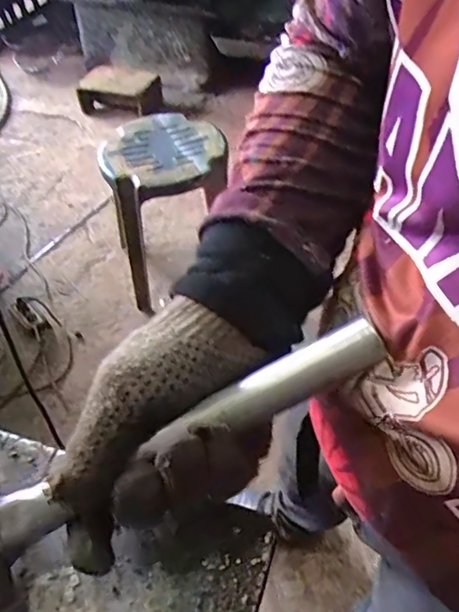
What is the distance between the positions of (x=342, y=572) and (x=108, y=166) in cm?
107.0

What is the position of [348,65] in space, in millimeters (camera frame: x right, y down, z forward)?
(69, -141, 307)

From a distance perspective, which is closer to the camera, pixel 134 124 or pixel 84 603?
pixel 84 603

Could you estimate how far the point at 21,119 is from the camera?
2303 mm

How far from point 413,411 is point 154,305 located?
4.441 feet

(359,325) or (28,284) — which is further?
(28,284)

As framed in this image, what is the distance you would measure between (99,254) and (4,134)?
0.903 metres

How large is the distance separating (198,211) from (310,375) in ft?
5.269

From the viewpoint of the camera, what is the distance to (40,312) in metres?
1.579

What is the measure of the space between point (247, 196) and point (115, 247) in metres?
1.554

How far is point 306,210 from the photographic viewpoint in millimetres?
309

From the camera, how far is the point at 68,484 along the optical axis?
24.2cm

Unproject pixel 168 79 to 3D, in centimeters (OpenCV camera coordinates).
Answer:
(-26.8, -100.5, 235.5)

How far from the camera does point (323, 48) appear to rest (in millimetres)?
312

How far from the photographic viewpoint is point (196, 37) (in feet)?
7.832

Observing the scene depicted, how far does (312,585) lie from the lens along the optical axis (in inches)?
43.13

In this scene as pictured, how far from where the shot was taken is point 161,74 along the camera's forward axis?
2347 millimetres

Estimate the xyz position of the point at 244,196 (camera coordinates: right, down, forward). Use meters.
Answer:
(0.009, -0.063, 0.305)

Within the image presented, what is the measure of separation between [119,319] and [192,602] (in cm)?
139.3

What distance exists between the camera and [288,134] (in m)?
0.312

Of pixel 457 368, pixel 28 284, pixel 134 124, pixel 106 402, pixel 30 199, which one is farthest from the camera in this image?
pixel 30 199

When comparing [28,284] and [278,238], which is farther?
[28,284]

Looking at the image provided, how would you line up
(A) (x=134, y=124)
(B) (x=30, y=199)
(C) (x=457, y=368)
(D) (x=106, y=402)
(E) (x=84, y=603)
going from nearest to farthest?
(C) (x=457, y=368) → (D) (x=106, y=402) → (E) (x=84, y=603) → (A) (x=134, y=124) → (B) (x=30, y=199)
